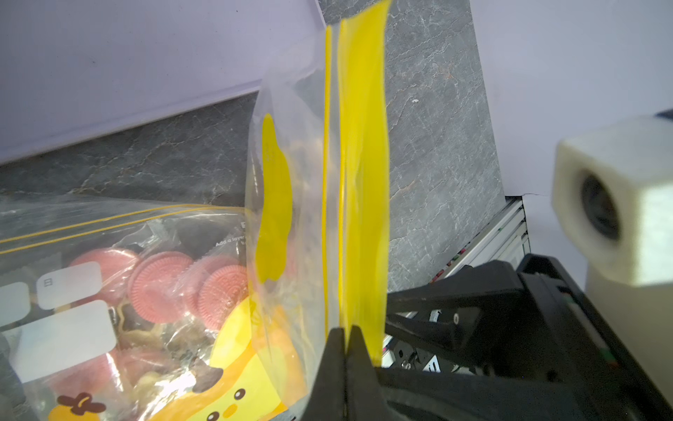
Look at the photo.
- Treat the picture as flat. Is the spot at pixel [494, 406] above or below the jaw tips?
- The spot at pixel [494, 406] appears below the jaw tips in the picture.
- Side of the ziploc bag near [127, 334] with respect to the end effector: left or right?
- From what I can see, left.
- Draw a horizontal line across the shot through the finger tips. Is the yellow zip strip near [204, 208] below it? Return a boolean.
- False.
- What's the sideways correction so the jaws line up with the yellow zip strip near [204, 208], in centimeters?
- Around 11 cm to the left.
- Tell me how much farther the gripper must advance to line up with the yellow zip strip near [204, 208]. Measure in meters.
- Looks like 0.11 m.
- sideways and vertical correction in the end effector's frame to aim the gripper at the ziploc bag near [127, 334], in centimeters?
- It's 13 cm to the left and 5 cm down in the gripper's frame.
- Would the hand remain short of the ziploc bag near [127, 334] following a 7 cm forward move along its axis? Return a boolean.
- False
